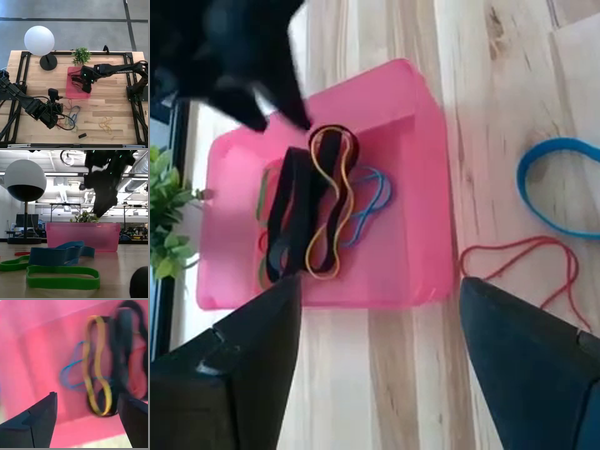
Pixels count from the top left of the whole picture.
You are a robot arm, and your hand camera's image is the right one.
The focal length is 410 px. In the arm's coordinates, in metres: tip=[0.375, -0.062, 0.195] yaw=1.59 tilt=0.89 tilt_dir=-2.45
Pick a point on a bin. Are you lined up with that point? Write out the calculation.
Bin: pixel (319, 214)
Where the gripper would land if lowered vertically: (560, 329)
Offset right in the image: about -0.200 m
Offset up in the image: about 0.119 m
Image right, in the arm's axes = (cos(yaw), sin(yaw)) = (cos(1.59), sin(1.59)) = (-0.019, 1.000)
Image up, in the arm's axes = (-sin(yaw), cos(yaw)) = (-1.000, -0.019)
Move = offset right * image right + offset up * image up = -0.200 * (-0.019, 1.000) + 0.119 * (-1.000, -0.019) = (-0.115, -0.202) m
Target = tip + move = (0.375, -0.062) + (-0.115, -0.202) = (0.260, -0.264) m
Length of the move = sqrt((-0.115)^2 + (-0.202)^2) = 0.232 m
Lined up (within 0.02 m)? 0.232 >= 0.02, so no
